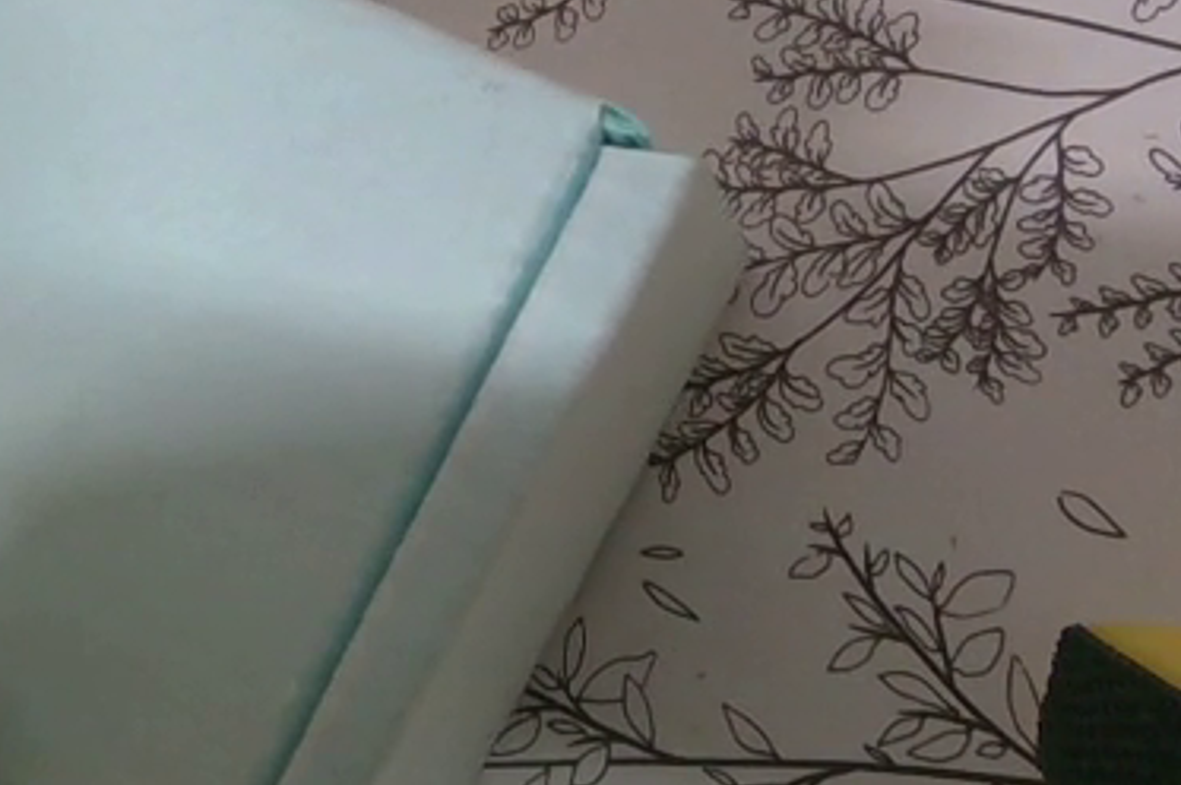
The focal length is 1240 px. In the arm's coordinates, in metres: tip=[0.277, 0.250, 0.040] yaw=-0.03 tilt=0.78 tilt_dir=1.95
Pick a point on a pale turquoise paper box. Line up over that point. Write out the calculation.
Pale turquoise paper box: pixel (33, 286)
Spot straight below the gripper: (500, 686)
Offset right in the picture: about -0.038 m
Offset up in the picture: about 0.033 m
Picture right, in the arm's axes = (cos(yaw), sin(yaw)) = (cos(-0.03), sin(-0.03)) = (1.000, -0.030)
Picture up, in the arm's axes = (-sin(yaw), cos(yaw)) = (0.030, 1.000)
Move = offset right * picture right + offset up * picture up = -0.038 * (1.000, -0.030) + 0.033 * (0.030, 1.000) = (-0.037, 0.034) m
Goal = tip + move = (0.277, 0.250) + (-0.037, 0.034) = (0.240, 0.284) m
Distance to move = sqrt((-0.037)^2 + 0.034^2) = 0.050 m
Lined up before moving (within 0.02 m)? 0.050 >= 0.02, so no
